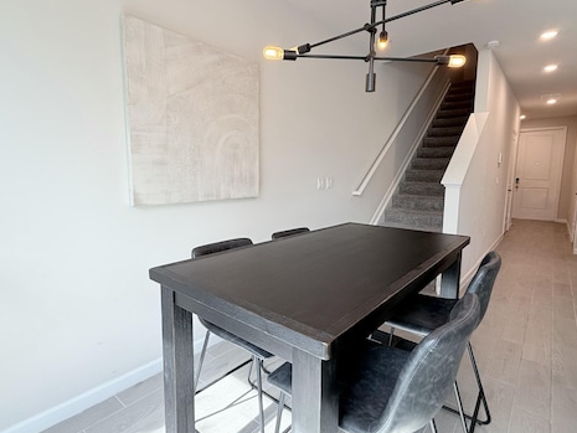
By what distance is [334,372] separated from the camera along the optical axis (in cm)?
83

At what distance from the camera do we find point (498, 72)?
4.23 m

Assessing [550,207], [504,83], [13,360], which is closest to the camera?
[13,360]

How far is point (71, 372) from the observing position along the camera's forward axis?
5.40ft

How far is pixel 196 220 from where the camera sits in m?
2.15

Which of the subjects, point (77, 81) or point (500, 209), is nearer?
point (77, 81)

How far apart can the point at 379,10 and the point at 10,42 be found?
8.63 feet

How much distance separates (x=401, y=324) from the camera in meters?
1.53

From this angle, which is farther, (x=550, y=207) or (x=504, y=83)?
(x=550, y=207)

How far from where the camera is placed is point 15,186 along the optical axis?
1.38m

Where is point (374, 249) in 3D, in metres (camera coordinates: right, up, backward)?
(0.42, -0.16, -1.61)

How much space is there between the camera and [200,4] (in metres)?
2.02

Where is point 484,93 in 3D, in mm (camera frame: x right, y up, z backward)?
(2258, 1424, -3811)

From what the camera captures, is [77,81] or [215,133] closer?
[77,81]

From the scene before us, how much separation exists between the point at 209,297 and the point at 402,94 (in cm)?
454

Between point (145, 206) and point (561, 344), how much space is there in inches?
121

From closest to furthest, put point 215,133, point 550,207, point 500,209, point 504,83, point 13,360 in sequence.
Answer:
point 13,360 < point 215,133 < point 504,83 < point 500,209 < point 550,207

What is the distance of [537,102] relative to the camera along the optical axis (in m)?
6.44

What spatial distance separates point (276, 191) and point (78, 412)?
191cm

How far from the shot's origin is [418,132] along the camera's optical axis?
5.34 metres

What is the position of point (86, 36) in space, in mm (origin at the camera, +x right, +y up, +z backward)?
(-996, 886, -1535)

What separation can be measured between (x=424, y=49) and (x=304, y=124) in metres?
1.83

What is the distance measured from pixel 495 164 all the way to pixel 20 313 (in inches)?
211
